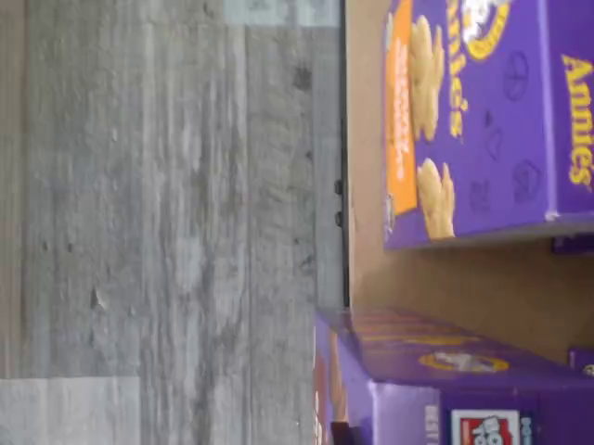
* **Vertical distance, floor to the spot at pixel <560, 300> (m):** 0.072
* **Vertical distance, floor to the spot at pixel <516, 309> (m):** 0.071
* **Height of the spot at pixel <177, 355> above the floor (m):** 0.000
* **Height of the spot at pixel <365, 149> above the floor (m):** 0.067
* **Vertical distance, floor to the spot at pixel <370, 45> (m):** 0.067
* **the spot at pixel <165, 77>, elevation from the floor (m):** 0.000
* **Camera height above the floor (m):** 0.399
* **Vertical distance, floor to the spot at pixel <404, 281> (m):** 0.068
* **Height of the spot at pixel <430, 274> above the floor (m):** 0.069
